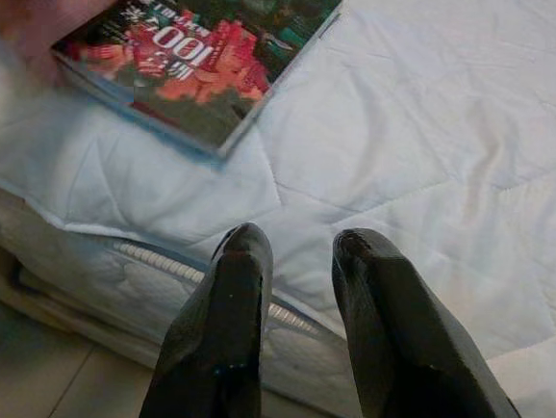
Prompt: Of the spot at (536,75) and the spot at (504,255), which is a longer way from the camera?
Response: the spot at (536,75)

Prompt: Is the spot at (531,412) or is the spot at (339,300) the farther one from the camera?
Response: the spot at (531,412)

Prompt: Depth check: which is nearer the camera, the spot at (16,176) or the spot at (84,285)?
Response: the spot at (16,176)

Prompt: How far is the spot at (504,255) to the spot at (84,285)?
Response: 38.1 cm

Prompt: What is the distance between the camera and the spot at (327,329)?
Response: 27.9 cm

